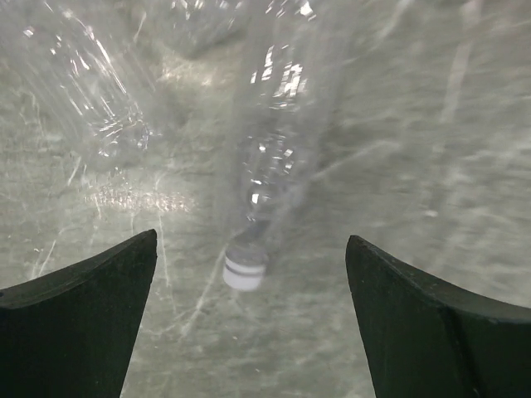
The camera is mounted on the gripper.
Current distance from fingertips to the bottle seen at (295, 53) (cm)?
15
Current distance from fingertips to the white cap seen at (244, 278) (cm)?
9
